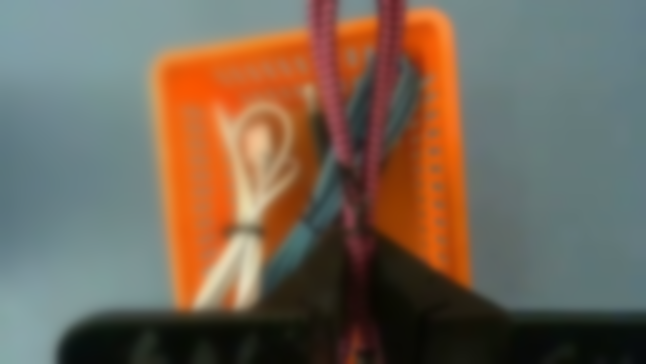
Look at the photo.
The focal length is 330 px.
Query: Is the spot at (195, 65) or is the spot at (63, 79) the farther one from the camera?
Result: The spot at (63, 79)
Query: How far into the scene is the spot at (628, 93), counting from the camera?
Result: 16.4 cm
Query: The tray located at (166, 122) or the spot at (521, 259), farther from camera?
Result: The spot at (521, 259)
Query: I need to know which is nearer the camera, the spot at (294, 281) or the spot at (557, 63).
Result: The spot at (294, 281)
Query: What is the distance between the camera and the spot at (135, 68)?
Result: 20.3 cm
